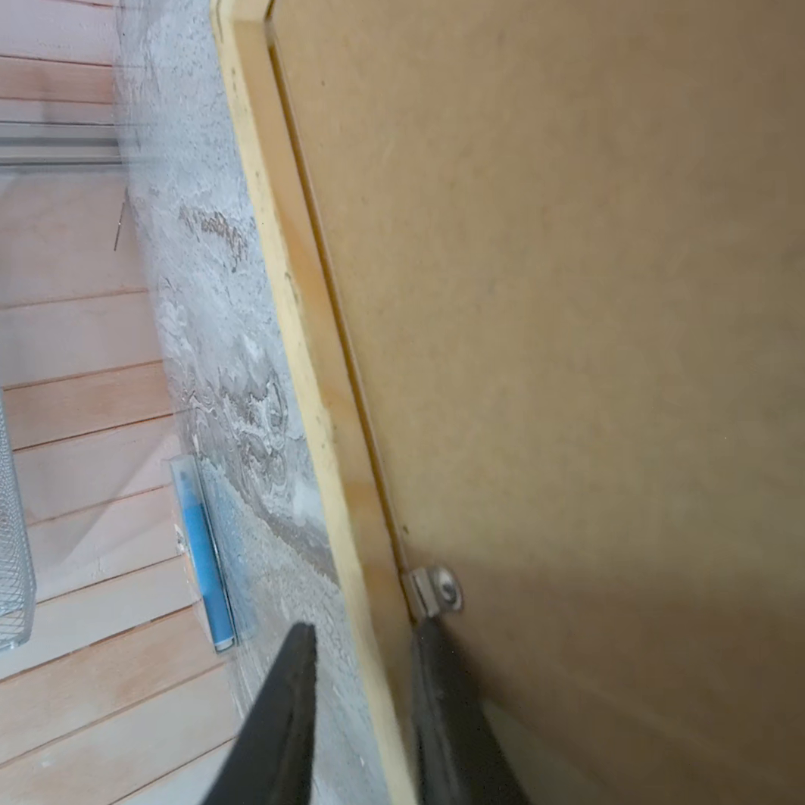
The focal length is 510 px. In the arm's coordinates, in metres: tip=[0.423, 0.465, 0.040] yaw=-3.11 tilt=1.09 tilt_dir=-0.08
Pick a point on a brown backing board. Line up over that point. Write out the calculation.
Brown backing board: pixel (719, 180)
Going straight down, the gripper lands at: (378, 639)
Error right in the image ≈ 0.037 m
Error up in the image ≈ 0.079 m
Image right, in the arm's axes = (cos(yaw), sin(yaw)) = (cos(-3.11), sin(-3.11)) = (-1.000, -0.032)
Image up, in the arm's axes = (-sin(yaw), cos(yaw)) = (0.032, -1.000)
Move = error right × image right + error up × image up = 0.037 × (-1.000, -0.032) + 0.079 × (0.032, -1.000) = (-0.034, -0.080) m
New position = tip + move = (0.423, 0.465) + (-0.034, -0.080) = (0.389, 0.385) m
Length of the move = √((-0.034)² + (-0.080)²) = 0.087 m
Already lined up (within 0.02 m)? 0.087 ≥ 0.02, so no
